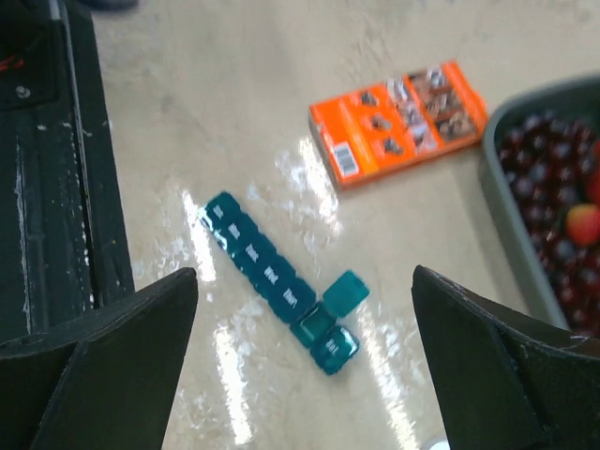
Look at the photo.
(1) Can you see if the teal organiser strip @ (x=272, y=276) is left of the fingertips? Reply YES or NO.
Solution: YES
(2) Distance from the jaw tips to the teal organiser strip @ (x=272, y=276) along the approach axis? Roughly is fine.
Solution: Approximately 0.10 m
